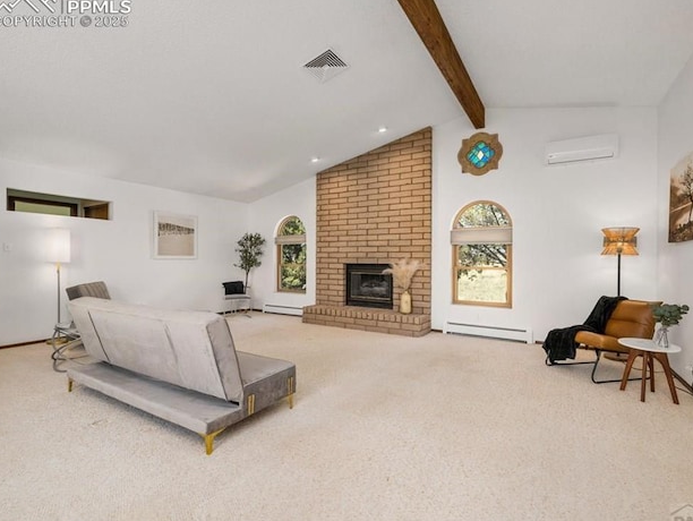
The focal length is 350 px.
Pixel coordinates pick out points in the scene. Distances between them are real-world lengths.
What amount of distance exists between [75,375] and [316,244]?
4548mm

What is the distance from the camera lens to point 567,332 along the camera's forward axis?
3.76 m

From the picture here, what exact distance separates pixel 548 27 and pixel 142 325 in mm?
4138

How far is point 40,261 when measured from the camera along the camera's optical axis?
16.0 ft

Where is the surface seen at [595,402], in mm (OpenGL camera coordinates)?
(2088, -1193, -2910)

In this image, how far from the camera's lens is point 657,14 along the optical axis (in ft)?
9.05

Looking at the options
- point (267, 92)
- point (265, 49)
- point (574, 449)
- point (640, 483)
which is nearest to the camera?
point (640, 483)

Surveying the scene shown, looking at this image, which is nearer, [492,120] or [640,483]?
[640,483]

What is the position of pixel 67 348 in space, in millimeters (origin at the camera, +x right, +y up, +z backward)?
(-3508, -1105, -4476)

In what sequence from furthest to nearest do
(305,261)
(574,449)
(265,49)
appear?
(305,261) > (265,49) > (574,449)

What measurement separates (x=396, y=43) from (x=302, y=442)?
12.1ft

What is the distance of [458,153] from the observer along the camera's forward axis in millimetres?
5604

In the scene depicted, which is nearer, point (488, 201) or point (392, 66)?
point (392, 66)

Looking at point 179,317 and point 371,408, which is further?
point 371,408

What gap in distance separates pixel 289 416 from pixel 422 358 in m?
2.07

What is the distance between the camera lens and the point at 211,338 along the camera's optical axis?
2122 mm

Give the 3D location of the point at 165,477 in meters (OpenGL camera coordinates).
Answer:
(-0.99, -1.19, -1.95)

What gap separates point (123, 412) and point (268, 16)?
342cm

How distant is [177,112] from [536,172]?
4805mm

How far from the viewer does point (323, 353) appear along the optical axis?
174 inches

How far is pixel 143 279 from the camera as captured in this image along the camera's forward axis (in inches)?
238

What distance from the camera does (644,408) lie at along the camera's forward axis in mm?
2787

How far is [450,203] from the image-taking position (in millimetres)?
5662
